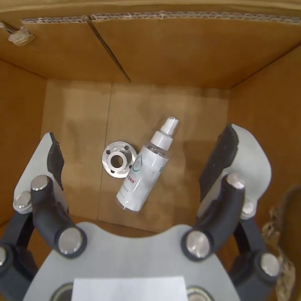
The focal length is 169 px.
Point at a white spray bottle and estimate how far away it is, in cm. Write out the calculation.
Location: (145, 166)
Edges: (123, 207), (174, 117)
Apparent size = sqrt((174 - 123)**2 + (207 - 117)**2) = 103 px
True size ~ 13.3 cm
Depth = focal length * true size / apparent size = 169 * 13.3 / 103 = 21.8 cm
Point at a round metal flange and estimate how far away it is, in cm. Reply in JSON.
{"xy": [117, 159], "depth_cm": 25.1}
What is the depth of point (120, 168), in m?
0.23
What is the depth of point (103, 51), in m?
0.17
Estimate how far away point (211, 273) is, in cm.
5.0
